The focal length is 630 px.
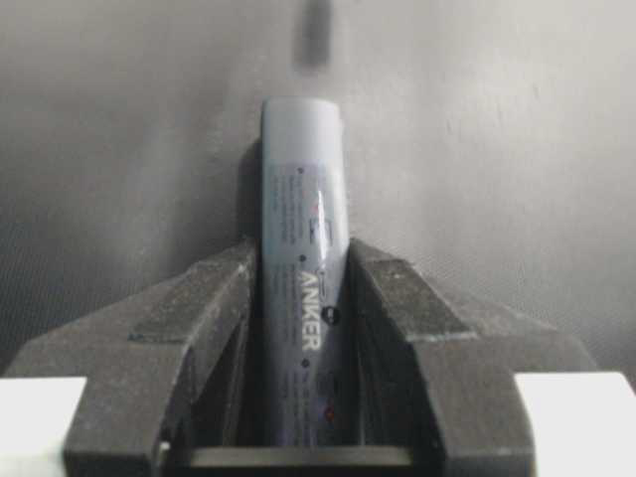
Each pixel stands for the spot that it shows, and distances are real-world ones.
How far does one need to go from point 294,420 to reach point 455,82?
0.338 ft

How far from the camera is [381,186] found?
16.2 cm

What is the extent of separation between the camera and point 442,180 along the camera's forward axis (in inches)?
6.50

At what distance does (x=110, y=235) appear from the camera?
0.146m

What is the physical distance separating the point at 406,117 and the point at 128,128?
73 millimetres

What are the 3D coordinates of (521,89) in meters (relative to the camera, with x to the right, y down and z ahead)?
(0.060, -0.040, 0.177)

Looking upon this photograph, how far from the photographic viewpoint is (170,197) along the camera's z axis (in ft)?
0.498

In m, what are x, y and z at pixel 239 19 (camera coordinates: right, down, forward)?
(-0.018, -0.059, 0.173)

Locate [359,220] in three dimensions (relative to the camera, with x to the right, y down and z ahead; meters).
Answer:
(0.013, -0.004, 0.158)

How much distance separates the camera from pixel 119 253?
0.473 feet

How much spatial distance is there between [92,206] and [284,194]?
0.148 feet

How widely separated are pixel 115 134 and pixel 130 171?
11 millimetres

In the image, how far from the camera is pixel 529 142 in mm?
171

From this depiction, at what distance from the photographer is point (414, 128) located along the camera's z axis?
0.170m

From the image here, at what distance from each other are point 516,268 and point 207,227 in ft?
0.253

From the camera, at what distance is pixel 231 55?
0.170 meters

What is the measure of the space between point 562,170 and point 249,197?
84 mm

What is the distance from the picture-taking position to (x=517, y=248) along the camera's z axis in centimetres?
16.0
